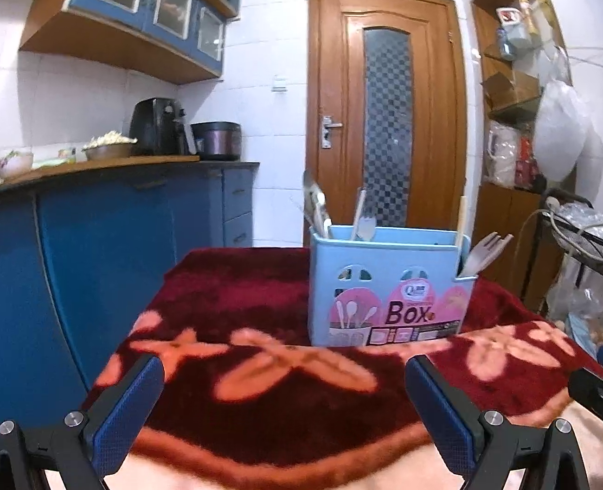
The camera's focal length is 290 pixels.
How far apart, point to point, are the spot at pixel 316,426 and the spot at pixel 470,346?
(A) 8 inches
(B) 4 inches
A
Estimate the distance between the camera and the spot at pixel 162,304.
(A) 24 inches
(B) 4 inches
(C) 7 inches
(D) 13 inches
D
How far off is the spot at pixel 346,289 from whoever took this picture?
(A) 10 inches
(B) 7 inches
A
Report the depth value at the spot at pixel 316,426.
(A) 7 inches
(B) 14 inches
A
